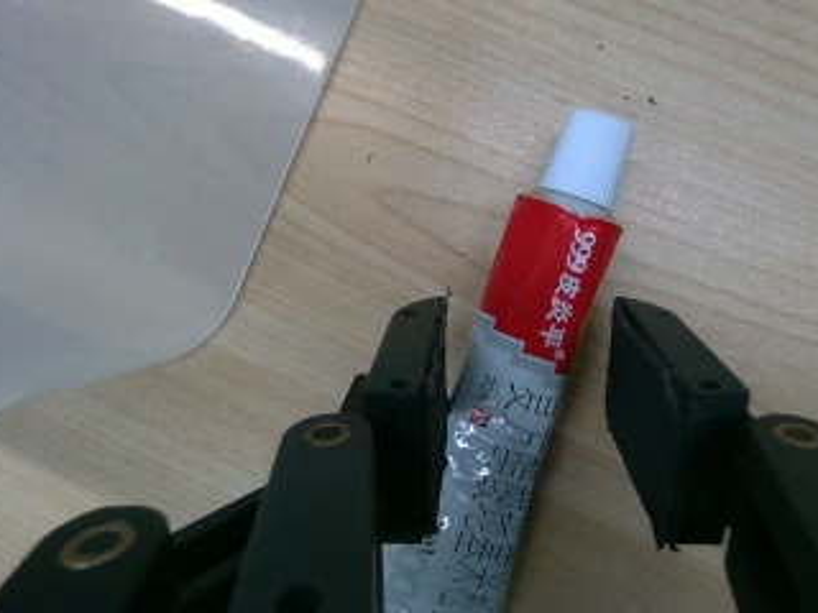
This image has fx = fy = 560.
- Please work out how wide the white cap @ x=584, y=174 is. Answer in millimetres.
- 13 millimetres
